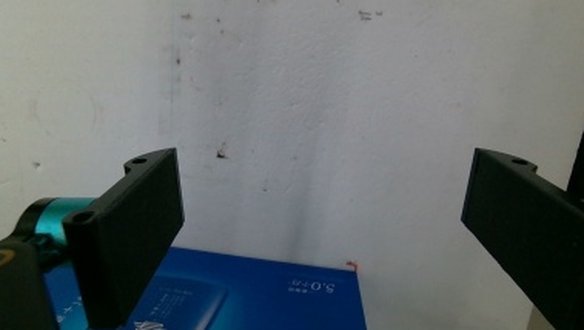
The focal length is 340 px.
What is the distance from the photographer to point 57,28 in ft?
0.807

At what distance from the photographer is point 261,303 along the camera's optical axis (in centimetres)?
21.9

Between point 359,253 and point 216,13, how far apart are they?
0.209 m

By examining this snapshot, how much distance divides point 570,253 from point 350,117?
0.182 meters

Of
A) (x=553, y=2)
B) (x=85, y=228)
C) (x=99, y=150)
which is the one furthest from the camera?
(x=99, y=150)

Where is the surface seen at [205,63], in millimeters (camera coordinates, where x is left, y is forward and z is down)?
(63, 242, -74)

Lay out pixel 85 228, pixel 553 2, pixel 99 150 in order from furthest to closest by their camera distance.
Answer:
pixel 99 150 → pixel 553 2 → pixel 85 228

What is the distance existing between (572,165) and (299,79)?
0.673 ft

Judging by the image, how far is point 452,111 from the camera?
23.5 cm

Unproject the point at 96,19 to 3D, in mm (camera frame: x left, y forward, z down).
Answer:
(144, 242, -107)

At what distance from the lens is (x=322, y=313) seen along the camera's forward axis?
0.707 ft

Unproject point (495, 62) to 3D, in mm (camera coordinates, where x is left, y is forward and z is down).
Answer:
(-140, 226, -70)

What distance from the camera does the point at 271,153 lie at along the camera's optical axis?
0.827ft

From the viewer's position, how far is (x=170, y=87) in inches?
9.76

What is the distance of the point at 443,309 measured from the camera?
0.881ft

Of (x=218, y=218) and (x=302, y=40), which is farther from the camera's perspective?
(x=218, y=218)

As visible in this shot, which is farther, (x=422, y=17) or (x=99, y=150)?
(x=99, y=150)

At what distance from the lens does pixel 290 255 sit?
0.268 m

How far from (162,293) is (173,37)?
17.7cm

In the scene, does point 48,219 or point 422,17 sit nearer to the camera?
point 48,219

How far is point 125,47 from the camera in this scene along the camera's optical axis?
0.803ft

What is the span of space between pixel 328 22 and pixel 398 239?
0.554ft

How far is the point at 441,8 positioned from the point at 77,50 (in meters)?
0.264
